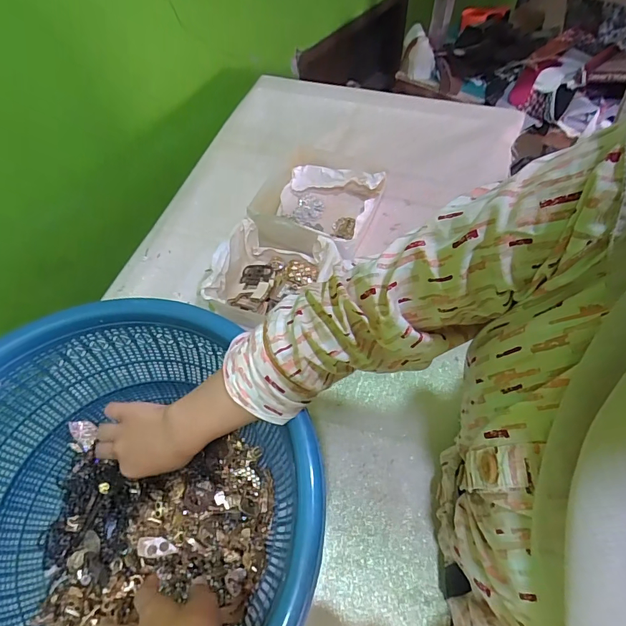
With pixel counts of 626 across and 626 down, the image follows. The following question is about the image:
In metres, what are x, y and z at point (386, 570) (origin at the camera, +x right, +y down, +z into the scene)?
(0.083, 0.290, 0.456)

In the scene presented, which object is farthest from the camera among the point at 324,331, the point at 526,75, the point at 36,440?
the point at 526,75

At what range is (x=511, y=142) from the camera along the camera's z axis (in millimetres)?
860

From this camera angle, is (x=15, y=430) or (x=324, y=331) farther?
(x=15, y=430)

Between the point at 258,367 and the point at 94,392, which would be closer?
the point at 258,367

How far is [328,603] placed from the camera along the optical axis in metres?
0.440

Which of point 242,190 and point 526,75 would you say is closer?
point 242,190

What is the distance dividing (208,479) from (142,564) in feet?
0.342

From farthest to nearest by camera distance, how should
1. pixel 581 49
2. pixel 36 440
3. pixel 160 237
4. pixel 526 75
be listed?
pixel 581 49
pixel 526 75
pixel 160 237
pixel 36 440

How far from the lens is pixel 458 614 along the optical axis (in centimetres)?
38.1

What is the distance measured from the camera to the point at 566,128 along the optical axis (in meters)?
1.022

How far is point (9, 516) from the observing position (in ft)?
1.477

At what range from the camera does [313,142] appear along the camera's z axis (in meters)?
0.875

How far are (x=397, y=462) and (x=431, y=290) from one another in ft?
1.069

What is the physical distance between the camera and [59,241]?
3.522ft

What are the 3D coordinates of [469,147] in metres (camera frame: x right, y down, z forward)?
(0.322, -0.339, 0.832)

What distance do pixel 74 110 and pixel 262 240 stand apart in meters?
0.802

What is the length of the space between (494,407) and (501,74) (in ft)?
3.955

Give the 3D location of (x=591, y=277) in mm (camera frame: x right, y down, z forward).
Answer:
(144, -18, 210)

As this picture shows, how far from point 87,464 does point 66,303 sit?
85.2cm

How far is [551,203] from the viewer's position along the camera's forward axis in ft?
0.700

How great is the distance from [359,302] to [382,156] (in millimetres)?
590

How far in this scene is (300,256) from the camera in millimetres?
666
